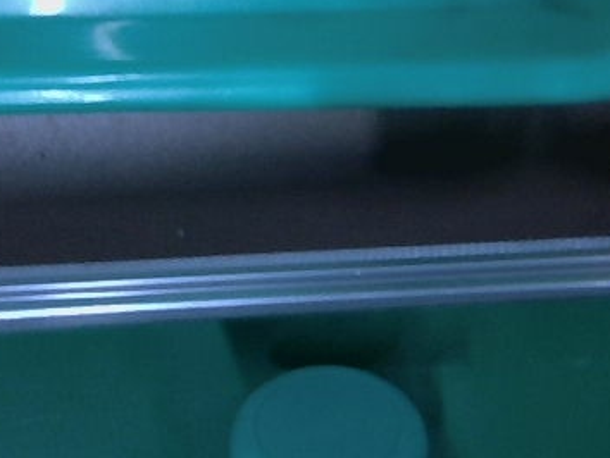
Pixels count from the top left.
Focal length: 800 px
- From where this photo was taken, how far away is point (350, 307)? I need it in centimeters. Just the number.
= 17.3
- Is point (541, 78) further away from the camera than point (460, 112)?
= No
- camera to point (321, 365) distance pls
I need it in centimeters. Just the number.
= 18.0
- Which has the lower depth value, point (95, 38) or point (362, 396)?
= point (362, 396)
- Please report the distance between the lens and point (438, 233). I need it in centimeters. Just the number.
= 24.0
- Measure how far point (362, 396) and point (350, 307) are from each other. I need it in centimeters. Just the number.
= 2.0
